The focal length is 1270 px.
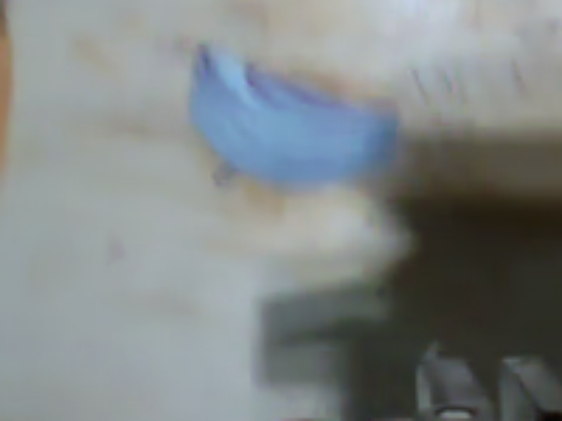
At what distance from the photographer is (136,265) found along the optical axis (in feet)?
1.50

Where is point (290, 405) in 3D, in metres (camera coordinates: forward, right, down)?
(0.459, 0.003, 0.069)

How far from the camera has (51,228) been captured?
0.46 metres

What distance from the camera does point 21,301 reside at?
0.47 m

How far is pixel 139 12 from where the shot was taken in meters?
0.43

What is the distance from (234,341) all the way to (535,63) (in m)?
0.14

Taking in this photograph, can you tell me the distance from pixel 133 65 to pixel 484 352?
0.16 m

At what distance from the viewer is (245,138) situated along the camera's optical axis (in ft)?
1.43

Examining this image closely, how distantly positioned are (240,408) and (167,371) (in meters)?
0.03

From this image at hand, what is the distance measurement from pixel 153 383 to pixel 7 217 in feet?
0.26

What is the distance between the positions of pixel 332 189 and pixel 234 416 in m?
0.09

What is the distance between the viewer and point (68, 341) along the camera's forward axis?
0.47 m

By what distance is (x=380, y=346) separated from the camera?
0.45 m

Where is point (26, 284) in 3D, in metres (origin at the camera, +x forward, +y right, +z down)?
(0.464, -0.092, 0.027)

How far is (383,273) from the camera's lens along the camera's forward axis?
1.453 feet

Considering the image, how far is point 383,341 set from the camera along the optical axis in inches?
17.64

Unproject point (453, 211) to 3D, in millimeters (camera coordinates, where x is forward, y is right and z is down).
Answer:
(435, 59, 0)
